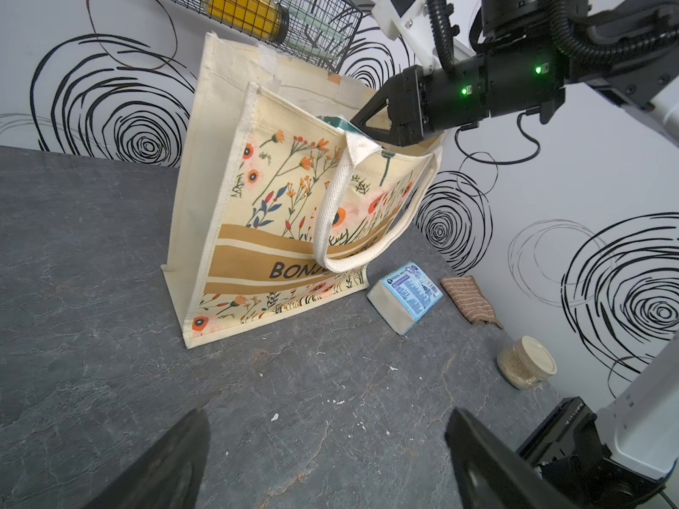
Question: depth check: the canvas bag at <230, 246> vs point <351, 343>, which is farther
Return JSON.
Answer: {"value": "point <351, 343>"}

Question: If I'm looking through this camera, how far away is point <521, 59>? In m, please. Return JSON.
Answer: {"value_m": 0.253}

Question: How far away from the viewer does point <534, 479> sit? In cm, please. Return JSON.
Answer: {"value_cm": 6.5}

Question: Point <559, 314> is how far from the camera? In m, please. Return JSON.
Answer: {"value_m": 0.694}

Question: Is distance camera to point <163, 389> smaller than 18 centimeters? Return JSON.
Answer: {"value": false}

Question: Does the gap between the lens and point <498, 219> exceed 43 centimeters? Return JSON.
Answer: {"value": true}

